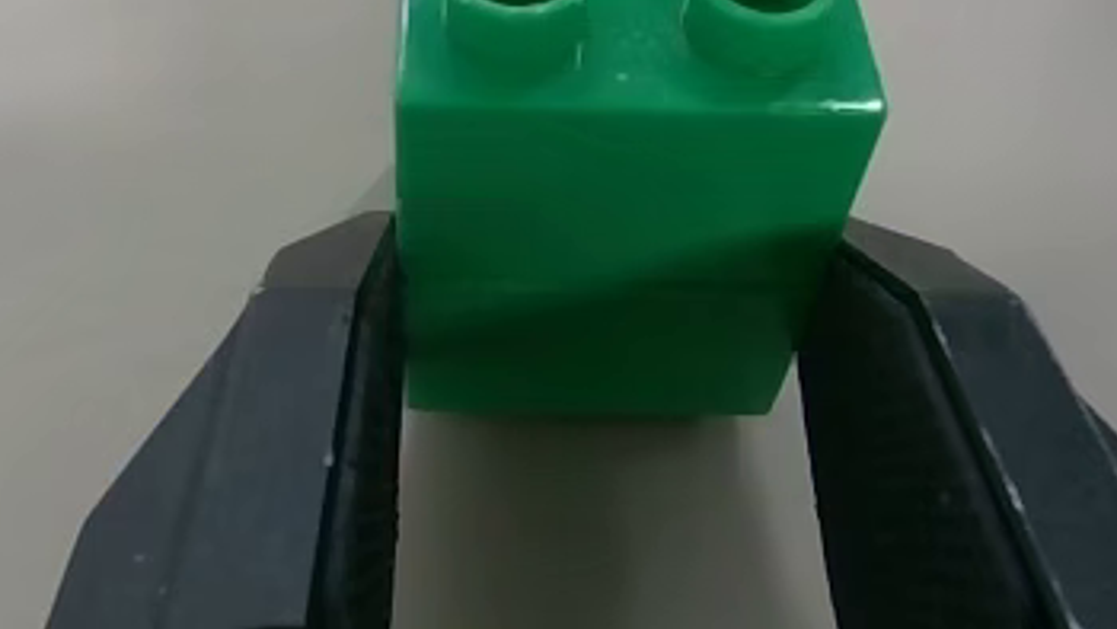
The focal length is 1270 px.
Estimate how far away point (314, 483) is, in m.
0.063
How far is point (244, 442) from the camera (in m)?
0.065
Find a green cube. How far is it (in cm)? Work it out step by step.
Location: (643, 106)
Endpoints: (397, 102), (882, 102)
Size in the image = 882 - 397 = 485 px
Real size ≈ 3.0 cm
Depth = focal length * real size / size in the image = 1270 * 3.0 / 485 = 7.9 cm
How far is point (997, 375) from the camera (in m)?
0.068
